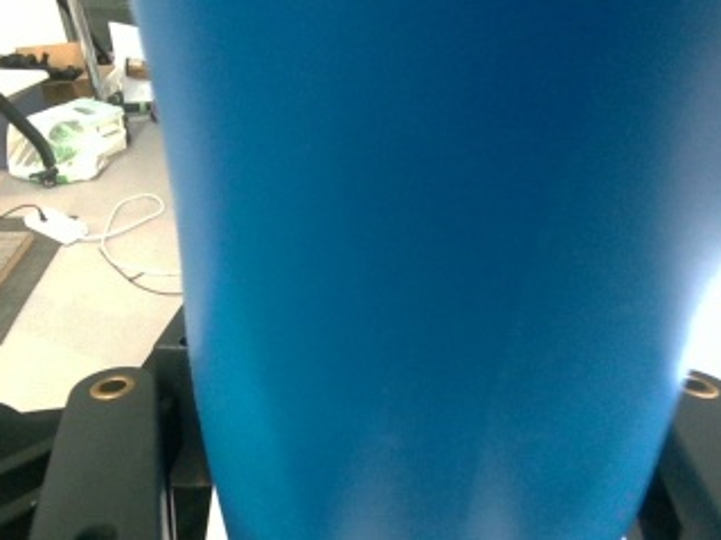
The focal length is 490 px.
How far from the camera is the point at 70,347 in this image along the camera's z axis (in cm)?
156.9

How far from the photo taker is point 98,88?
3.822 m

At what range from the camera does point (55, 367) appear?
149.3 cm

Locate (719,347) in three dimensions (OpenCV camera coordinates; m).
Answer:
(0.246, 0.053, 0.352)

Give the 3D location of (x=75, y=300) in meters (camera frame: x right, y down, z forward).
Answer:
(-1.075, 0.115, 1.773)

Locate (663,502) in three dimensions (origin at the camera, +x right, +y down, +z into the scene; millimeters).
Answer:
(41, 32, 69)

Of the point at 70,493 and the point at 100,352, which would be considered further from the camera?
the point at 100,352

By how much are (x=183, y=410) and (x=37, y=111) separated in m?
3.974

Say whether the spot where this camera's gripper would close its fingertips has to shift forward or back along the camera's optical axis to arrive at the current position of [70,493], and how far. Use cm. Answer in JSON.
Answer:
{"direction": "back", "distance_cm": 5.9}

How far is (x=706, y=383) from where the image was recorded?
0.261ft

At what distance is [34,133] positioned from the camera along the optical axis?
8.841 feet

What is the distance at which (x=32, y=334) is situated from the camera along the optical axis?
1.627m

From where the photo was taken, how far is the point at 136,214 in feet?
7.666

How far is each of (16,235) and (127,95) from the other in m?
2.321

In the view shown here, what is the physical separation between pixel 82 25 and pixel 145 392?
4.666 metres

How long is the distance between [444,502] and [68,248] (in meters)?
2.414

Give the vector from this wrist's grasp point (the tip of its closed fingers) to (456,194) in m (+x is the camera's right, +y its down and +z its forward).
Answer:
(0.007, -0.013, -0.071)

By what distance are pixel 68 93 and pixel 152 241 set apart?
8.006ft

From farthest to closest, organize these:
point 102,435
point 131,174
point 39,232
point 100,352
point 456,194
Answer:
point 131,174, point 39,232, point 100,352, point 102,435, point 456,194

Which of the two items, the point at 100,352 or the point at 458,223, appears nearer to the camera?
the point at 458,223

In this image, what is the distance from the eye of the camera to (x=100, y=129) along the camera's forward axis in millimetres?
3163

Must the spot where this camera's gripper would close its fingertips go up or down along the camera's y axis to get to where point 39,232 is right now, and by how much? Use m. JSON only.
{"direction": "up", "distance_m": 0.182}

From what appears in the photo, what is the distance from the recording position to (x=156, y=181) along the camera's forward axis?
8.776 ft

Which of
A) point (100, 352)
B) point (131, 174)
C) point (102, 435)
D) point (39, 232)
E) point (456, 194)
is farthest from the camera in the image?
point (131, 174)

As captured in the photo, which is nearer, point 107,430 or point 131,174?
point 107,430

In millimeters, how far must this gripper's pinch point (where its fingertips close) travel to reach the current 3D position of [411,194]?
72

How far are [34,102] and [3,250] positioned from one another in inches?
65.08
